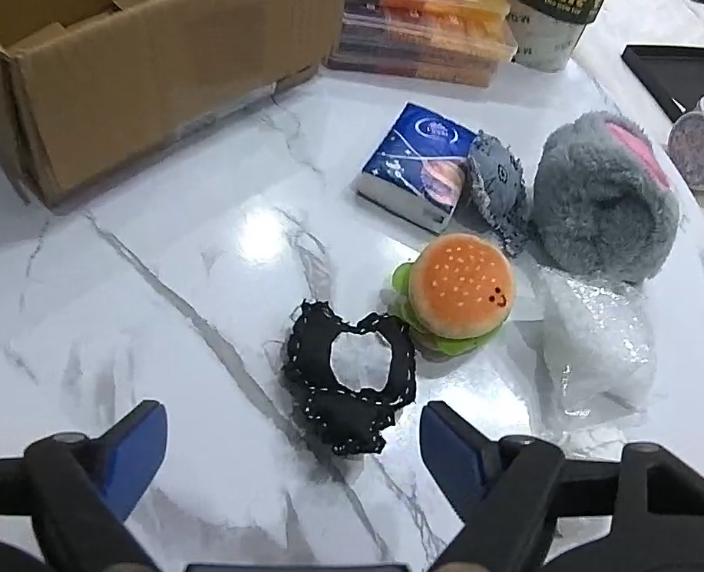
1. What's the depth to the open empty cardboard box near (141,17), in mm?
It's about 216 mm away.
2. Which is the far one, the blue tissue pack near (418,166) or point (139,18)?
The blue tissue pack near (418,166) is further away.
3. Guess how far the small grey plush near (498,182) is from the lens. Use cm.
It's about 30.5 cm away.
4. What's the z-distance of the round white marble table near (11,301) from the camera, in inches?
The round white marble table near (11,301) sits about 9.2 in away.
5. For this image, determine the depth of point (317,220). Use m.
It's about 0.298 m away.
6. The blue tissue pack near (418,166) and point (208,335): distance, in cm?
14.2 cm or so.
